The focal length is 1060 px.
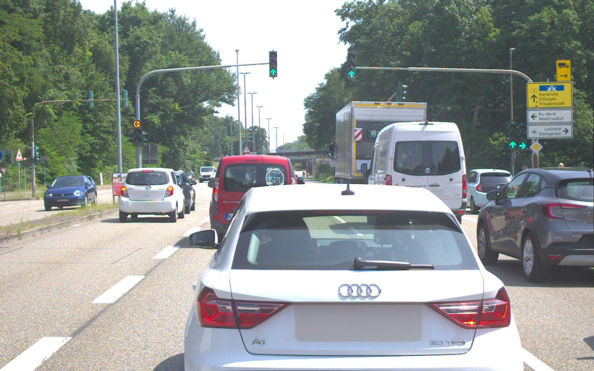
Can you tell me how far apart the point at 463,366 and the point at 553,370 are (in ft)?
11.2

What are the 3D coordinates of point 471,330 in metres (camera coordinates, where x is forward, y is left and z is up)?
(4.89, -0.81, -0.68)

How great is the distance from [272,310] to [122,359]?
3.88m

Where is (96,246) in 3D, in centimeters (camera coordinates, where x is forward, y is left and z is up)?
(2021, 380, -124)

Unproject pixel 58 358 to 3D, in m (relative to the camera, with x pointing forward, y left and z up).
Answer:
(8.47, 1.89, -1.40)

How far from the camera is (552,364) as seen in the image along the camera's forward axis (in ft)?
27.2

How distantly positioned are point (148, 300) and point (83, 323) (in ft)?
5.92

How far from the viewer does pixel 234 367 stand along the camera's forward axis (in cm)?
487

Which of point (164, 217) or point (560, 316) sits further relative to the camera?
point (164, 217)

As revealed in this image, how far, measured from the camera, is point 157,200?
29.4 m

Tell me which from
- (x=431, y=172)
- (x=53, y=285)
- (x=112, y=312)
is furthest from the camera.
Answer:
(x=431, y=172)

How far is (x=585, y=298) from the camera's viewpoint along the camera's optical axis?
12.6 meters

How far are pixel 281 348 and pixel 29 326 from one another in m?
5.77

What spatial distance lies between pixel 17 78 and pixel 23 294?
2761 inches

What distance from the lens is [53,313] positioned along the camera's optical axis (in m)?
11.0

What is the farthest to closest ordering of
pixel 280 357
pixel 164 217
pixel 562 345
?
pixel 164 217, pixel 562 345, pixel 280 357

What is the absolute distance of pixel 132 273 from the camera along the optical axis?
49.8 feet

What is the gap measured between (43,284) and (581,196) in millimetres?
7124

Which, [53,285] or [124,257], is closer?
[53,285]

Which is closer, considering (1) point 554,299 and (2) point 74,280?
(1) point 554,299

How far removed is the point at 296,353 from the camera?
191 inches

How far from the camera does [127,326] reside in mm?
10192

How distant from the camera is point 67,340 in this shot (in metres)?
9.32
